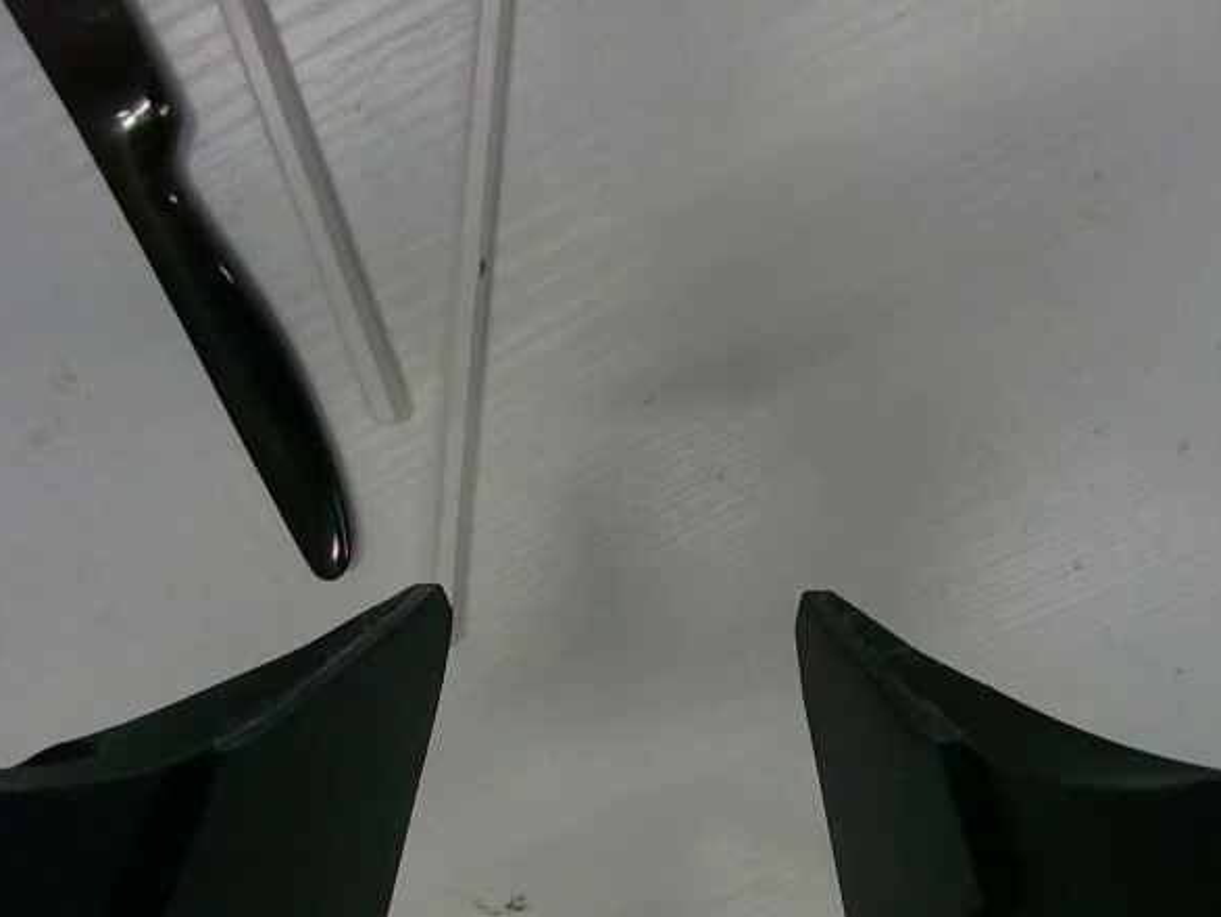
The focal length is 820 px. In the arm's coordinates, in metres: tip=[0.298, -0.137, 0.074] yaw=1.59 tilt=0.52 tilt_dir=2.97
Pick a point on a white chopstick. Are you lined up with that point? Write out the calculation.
White chopstick: at (282, 134)
Where the gripper would land: (606, 504)
Gap right in the picture ≈ -0.062 m
Gap up in the picture ≈ 0.082 m
Picture right, in the arm's axes = (cos(yaw), sin(yaw)) = (cos(1.59), sin(1.59)) = (-0.019, 1.000)
Picture up, in the arm's axes = (-sin(yaw), cos(yaw)) = (-1.000, -0.019)
Move = gap right × picture right + gap up × picture up = -0.062 × (-0.019, 1.000) + 0.082 × (-1.000, -0.019) = (-0.081, -0.064) m
New position = tip + move = (0.298, -0.137) + (-0.081, -0.064) = (0.217, -0.201) m
Distance to move = √((-0.081)² + (-0.064)²) = 0.103 m
Lined up (within 0.02 m)? 0.103 ≥ 0.02, so no
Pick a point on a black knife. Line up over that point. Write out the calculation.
Black knife: at (92, 51)
Where the gripper would land: (606, 504)
Gap right in the picture ≈ -0.093 m
Gap up in the picture ≈ 0.096 m
Picture right, in the arm's axes = (cos(yaw), sin(yaw)) = (cos(1.59), sin(1.59)) = (-0.019, 1.000)
Picture up, in the arm's axes = (-sin(yaw), cos(yaw)) = (-1.000, -0.019)
Move = gap right × picture right + gap up × picture up = -0.093 × (-0.019, 1.000) + 0.096 × (-1.000, -0.019) = (-0.094, -0.095) m
New position = tip + move = (0.298, -0.137) + (-0.094, -0.095) = (0.204, -0.232) m
Distance to move = √((-0.094)² + (-0.095)²) = 0.134 m
Lined up already (within 0.02 m)? 0.134 ≥ 0.02, so no
